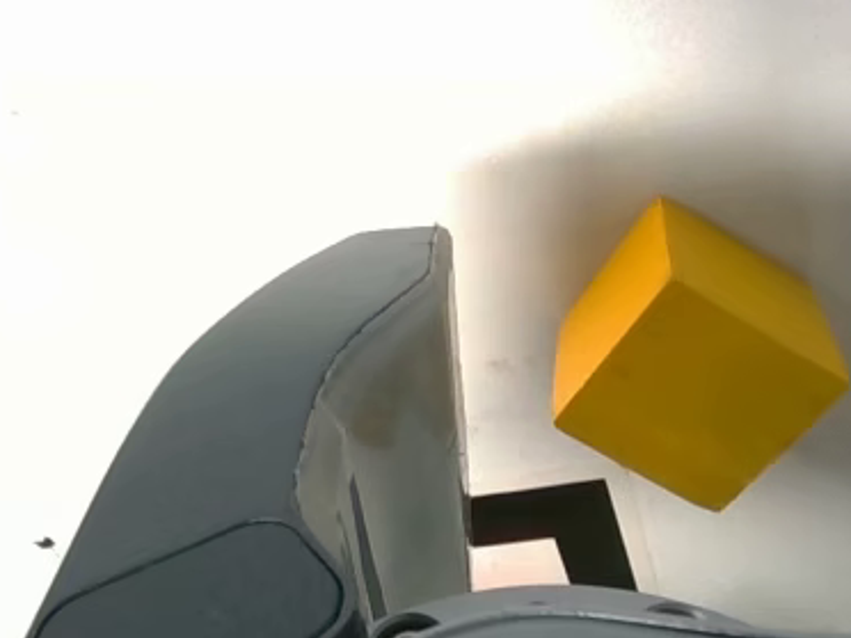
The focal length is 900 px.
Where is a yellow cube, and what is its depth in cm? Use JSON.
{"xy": [698, 351], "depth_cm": 16.4}
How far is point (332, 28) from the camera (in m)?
0.185
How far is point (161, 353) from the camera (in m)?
0.236
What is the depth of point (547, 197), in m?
0.196
